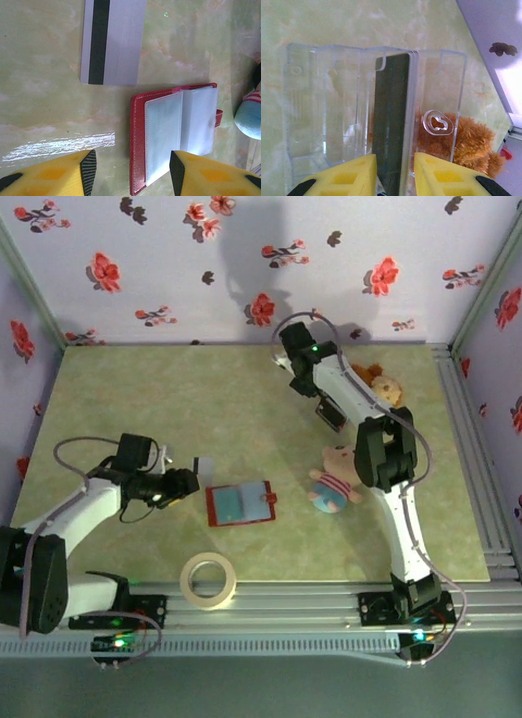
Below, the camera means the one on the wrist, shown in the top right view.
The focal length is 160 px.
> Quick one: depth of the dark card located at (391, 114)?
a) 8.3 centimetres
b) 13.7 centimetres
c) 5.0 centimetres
a
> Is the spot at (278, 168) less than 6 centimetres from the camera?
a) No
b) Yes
a
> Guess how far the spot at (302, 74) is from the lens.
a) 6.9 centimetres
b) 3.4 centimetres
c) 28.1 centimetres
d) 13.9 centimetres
d
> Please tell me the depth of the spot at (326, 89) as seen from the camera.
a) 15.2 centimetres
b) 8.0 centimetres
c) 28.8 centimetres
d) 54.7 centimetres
a
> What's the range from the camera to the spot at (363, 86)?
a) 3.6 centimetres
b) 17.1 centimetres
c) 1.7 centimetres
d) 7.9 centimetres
b
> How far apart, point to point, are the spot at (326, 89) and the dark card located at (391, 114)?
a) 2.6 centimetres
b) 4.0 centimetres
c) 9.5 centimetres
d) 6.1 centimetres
c
